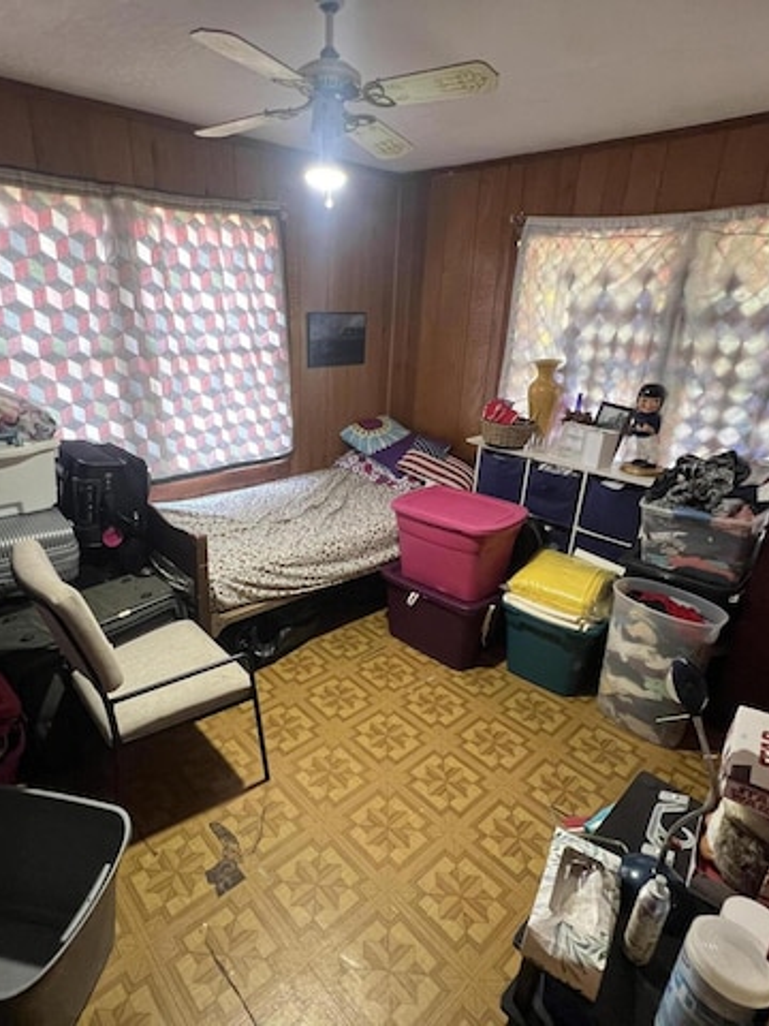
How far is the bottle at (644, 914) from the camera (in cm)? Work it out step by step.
Edges: (663, 874), (632, 962)
Physical size ≈ 14.9 cm
Size in pixels = √((663 − 632)² + (962 − 874)²) = 93 px
Focal length ≈ 560 px
Depth = focal length × physical size / size in pixels = 560 × 14.9 / 93 = 89.7 cm
